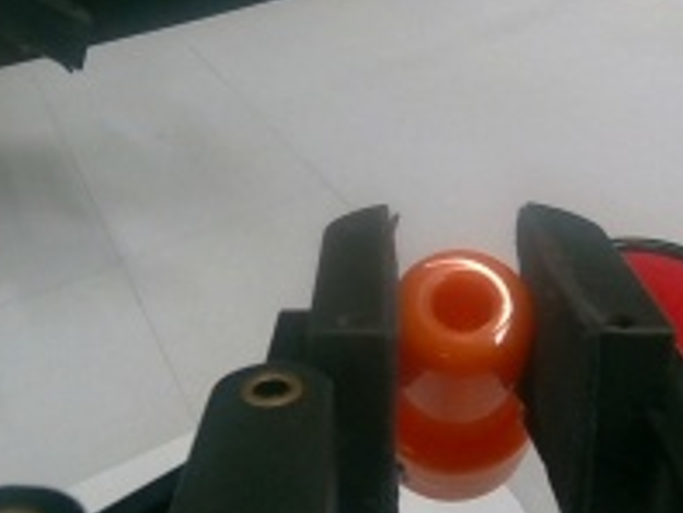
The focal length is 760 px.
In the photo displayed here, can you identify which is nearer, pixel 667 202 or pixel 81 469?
pixel 81 469

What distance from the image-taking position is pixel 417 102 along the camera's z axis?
1.259ft

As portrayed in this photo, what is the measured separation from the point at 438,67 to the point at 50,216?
0.704 ft

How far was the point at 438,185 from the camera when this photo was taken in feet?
1.05

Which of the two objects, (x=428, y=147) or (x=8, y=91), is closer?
(x=428, y=147)

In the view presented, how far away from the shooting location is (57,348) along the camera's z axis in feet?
0.89

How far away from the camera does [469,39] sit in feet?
1.44

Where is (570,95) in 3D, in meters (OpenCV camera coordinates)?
(0.116, -0.082, 0.371)

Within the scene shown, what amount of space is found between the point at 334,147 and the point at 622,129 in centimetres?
13.4

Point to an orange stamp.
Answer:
[462,369]

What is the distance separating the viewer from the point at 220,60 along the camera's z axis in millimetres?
456

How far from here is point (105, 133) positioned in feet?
1.30

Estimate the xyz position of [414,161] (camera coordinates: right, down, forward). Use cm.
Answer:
(3.3, -4.4, 34.0)

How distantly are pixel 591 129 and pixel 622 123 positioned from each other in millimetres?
16

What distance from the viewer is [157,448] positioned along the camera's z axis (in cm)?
22.8

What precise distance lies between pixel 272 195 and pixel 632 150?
0.16 m

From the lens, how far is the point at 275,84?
42.1cm

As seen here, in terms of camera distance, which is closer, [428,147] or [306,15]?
[428,147]
